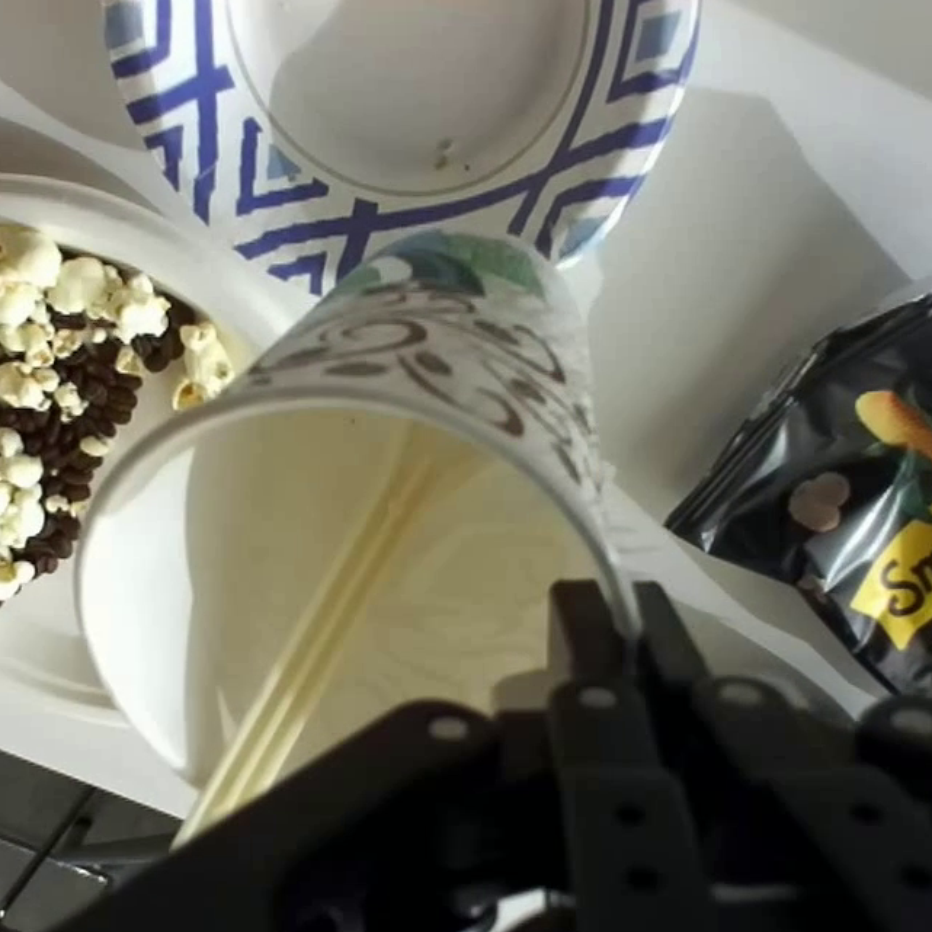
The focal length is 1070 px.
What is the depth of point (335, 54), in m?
0.30
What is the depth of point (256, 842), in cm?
10.1
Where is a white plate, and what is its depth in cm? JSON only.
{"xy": [351, 121], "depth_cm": 31.0}
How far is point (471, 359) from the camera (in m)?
0.17
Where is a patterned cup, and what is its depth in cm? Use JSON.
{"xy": [338, 528], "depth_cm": 20.0}
